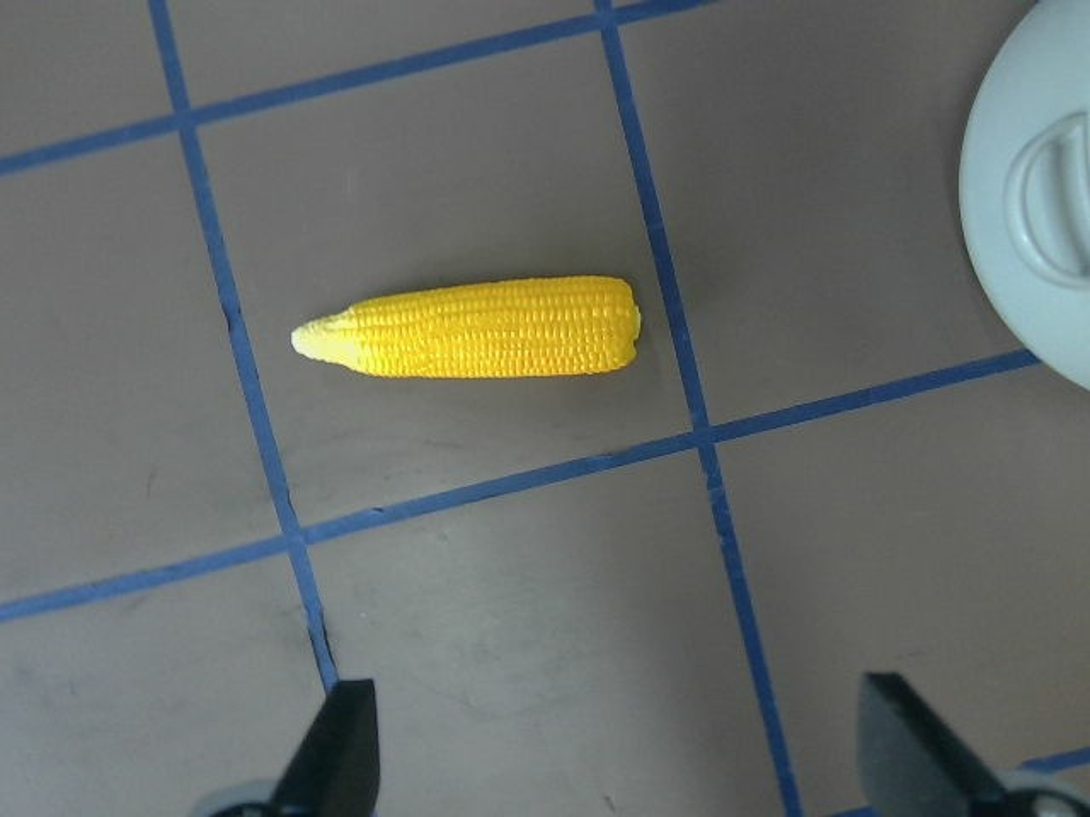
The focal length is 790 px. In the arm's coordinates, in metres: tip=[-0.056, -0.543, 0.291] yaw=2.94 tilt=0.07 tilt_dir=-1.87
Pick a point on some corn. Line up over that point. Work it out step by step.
Corn: pixel (535, 327)
Going straight down, the gripper lands at: (568, 492)
Offset right in the picture ≈ -0.016 m
Offset up in the picture ≈ 0.091 m
Picture right, in the arm's axes = (cos(yaw), sin(yaw)) = (cos(2.94), sin(2.94)) = (-0.980, 0.200)
Picture up, in the arm's axes = (-sin(yaw), cos(yaw)) = (-0.200, -0.980)
Move = offset right × picture right + offset up × picture up = -0.016 × (-0.980, 0.200) + 0.091 × (-0.200, -0.980) = (-0.003, -0.092) m
Target = tip + move = (-0.056, -0.543) + (-0.003, -0.092) = (-0.059, -0.635) m
Length of the move = √((-0.003)² + (-0.092)²) = 0.092 m
Lined up already (within 0.02 m)? 0.092 ≥ 0.02, so no
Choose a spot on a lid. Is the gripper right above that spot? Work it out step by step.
Lid: pixel (1027, 135)
Going straight down, the gripper lands at: (568, 492)
Offset right in the picture ≈ 0.206 m
Offset up in the picture ≈ 0.172 m
Picture right, in the arm's axes = (cos(yaw), sin(yaw)) = (cos(2.94), sin(2.94)) = (-0.980, 0.200)
Picture up, in the arm's axes = (-sin(yaw), cos(yaw)) = (-0.200, -0.980)
Move = offset right × picture right + offset up × picture up = 0.206 × (-0.980, 0.200) + 0.172 × (-0.200, -0.980) = (-0.236, -0.127) m
Target = tip + move = (-0.056, -0.543) + (-0.236, -0.127) = (-0.292, -0.670) m
Length of the move = √((-0.236)² + (-0.127)²) = 0.268 m
Lined up (within 0.02 m)? 0.268 ≥ 0.02, so no
